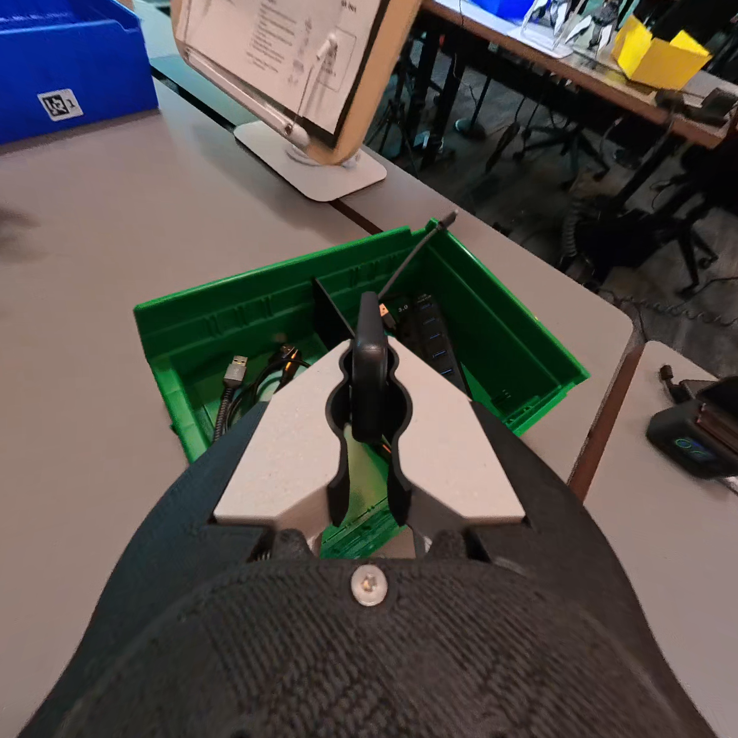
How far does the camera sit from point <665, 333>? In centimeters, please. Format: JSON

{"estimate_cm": 155.9}

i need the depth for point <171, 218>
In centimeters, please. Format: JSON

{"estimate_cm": 39.6}

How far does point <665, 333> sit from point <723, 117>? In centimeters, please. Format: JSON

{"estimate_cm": 91.6}

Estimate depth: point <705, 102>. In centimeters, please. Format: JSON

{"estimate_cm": 101.0}

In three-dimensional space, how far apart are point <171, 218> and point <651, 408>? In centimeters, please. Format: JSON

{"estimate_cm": 65.3}

